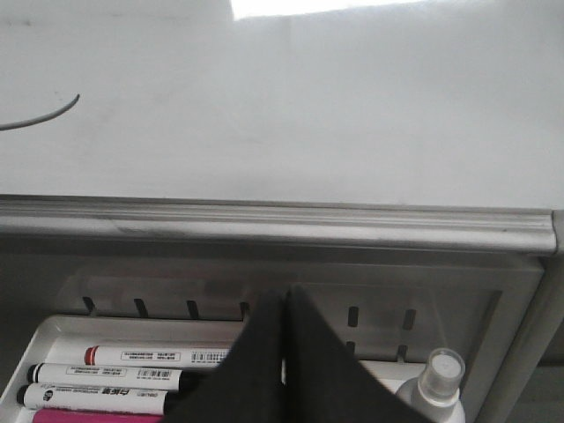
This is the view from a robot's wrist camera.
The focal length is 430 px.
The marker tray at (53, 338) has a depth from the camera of 13 in.
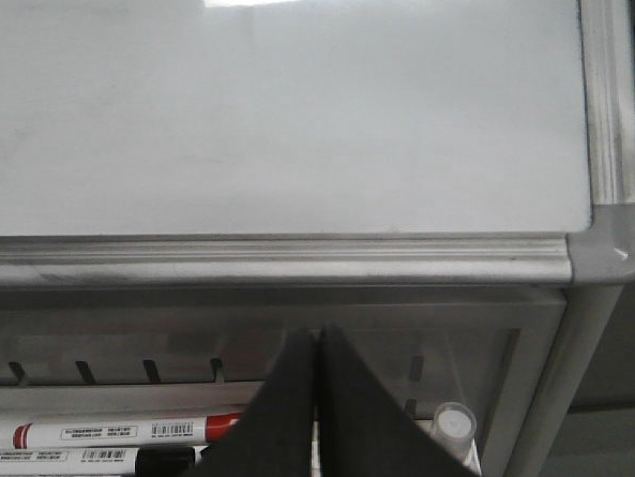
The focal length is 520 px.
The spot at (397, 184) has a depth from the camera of 8 in.
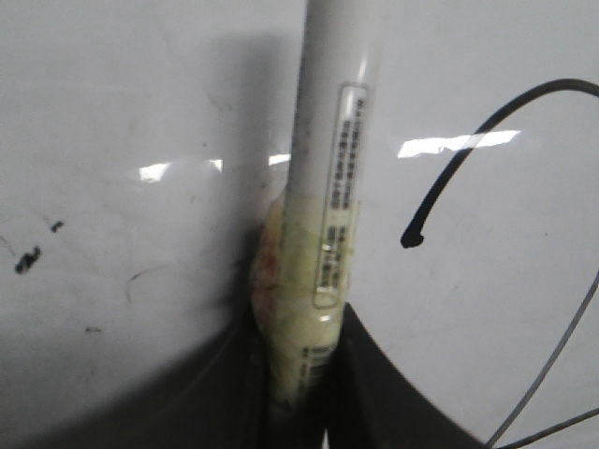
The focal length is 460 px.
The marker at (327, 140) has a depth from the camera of 3 in.
